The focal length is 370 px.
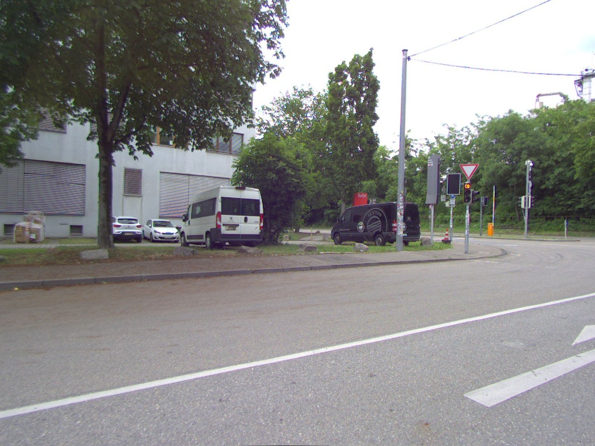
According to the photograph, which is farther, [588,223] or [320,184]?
[588,223]

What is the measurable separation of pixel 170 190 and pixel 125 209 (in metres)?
3.56

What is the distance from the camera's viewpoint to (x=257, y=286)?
321 inches

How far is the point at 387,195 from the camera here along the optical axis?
55632mm

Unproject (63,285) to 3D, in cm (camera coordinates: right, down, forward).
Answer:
(-491, 127, 753)

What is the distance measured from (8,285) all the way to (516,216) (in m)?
45.7

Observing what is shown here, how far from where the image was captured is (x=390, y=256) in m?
14.0

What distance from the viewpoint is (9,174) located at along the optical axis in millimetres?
22963

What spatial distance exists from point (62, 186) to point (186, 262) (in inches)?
758

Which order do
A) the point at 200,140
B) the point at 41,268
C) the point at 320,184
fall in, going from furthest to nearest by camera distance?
the point at 320,184 > the point at 200,140 > the point at 41,268

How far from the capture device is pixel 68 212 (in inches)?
969

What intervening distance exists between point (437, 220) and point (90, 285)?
47.1m

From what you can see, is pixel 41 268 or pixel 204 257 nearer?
pixel 41 268

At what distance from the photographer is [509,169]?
39146 mm

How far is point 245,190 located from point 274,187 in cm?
299

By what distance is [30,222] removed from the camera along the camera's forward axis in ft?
65.0

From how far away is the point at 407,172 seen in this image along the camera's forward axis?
56305 mm

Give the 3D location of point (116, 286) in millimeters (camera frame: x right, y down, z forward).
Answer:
(-3848, 1305, 7686)

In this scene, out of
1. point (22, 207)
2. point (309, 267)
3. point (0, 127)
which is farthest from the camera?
point (22, 207)

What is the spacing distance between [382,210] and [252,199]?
7.79 metres

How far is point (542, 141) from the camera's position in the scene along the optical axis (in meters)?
36.9

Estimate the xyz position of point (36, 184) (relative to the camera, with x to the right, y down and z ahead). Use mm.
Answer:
(-17277, -2415, 23769)

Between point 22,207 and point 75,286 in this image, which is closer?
point 75,286
